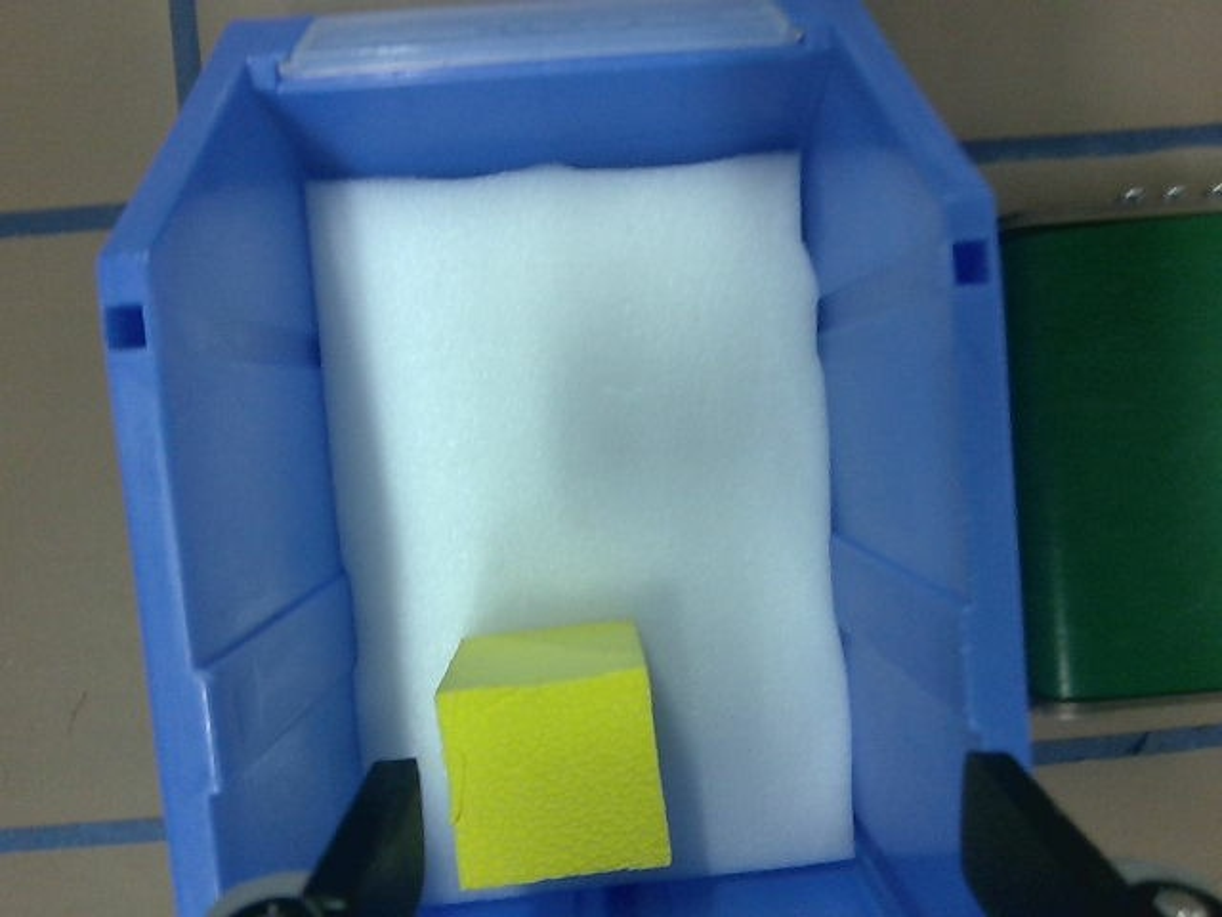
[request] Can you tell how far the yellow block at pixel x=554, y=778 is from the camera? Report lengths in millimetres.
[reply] around 254 mm
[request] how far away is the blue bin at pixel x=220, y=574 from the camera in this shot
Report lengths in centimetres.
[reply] around 22.4 cm
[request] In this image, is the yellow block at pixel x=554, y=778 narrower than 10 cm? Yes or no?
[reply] yes
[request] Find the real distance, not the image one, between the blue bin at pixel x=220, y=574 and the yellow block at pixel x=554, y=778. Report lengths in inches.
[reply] around 4.2 in
